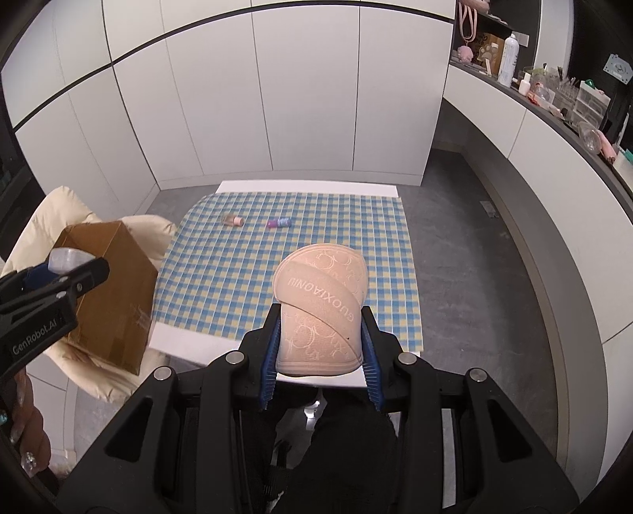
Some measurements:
- If this photo were flipped top-to-bottom, on which side of centre would the cardboard box @ (115, 313) be: right or left?
(A) right
(B) left
- B
- If you faced the camera, which of your ears, left or right, would be nearer to the cardboard box @ (115, 313)?
(A) left
(B) right
- B
